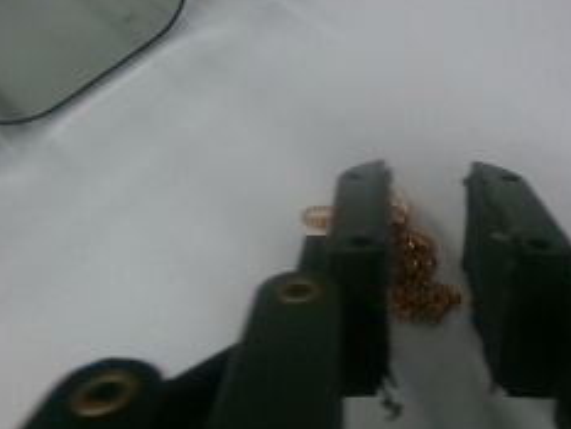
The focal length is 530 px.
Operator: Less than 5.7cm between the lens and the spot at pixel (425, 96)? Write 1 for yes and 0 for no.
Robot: 0
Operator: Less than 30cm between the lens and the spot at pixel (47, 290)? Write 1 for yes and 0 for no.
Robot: 1
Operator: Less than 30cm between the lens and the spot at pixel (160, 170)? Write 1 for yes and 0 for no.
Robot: 1
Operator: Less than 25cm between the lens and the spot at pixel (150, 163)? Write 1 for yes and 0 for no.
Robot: 1
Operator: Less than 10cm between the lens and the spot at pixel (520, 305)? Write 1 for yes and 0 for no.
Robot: 1
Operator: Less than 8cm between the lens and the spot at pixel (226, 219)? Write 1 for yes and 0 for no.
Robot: 0
